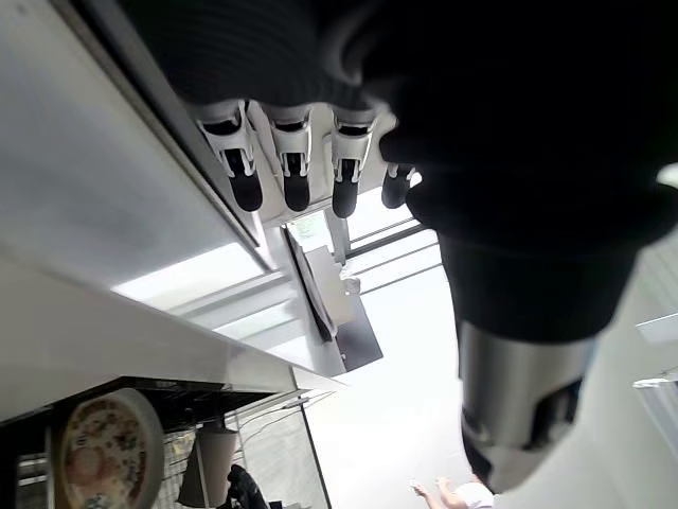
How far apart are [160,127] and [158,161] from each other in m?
0.011

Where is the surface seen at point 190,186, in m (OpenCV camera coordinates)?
(-0.062, -0.035, 0.133)

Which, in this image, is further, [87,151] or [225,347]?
[225,347]

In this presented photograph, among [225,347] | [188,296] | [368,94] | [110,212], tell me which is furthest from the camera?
[225,347]

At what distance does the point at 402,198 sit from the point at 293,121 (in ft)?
0.236

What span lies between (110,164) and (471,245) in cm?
9.0

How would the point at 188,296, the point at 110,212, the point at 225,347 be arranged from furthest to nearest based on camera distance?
the point at 225,347, the point at 188,296, the point at 110,212

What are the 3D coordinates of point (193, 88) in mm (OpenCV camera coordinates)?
(-32, -39, 70)

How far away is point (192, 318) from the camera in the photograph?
0.396 feet

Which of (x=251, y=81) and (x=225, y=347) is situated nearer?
(x=251, y=81)

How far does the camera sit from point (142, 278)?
9.6cm

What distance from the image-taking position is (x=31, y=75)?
63mm

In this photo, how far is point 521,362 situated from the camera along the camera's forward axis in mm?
68

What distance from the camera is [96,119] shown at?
80 millimetres

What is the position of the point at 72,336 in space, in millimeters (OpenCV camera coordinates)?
(-83, 19, 101)

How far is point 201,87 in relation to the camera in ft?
0.228

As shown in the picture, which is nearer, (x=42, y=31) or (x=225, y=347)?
(x=42, y=31)

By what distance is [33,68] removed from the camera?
0.063 meters

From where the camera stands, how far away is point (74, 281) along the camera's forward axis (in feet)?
0.243

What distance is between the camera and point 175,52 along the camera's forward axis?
6.1 centimetres

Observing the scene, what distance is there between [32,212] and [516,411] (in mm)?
107

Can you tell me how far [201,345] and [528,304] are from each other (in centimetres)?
12.6

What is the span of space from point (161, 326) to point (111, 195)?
0.151ft
